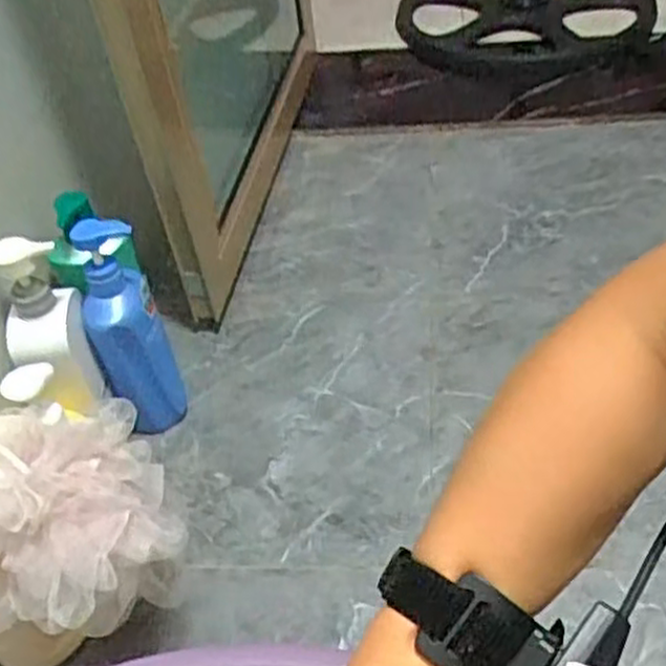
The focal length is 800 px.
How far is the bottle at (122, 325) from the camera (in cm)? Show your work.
Opposite edges: (87, 218), (159, 434)
Actual span ≈ 24.2 cm
Span in pixels = √((159 - 87)² + (434 - 218)²) = 228 px
Distance = focal length · actual span / span in pixels = 800 · 24.2 / 228 = 84.9 cm
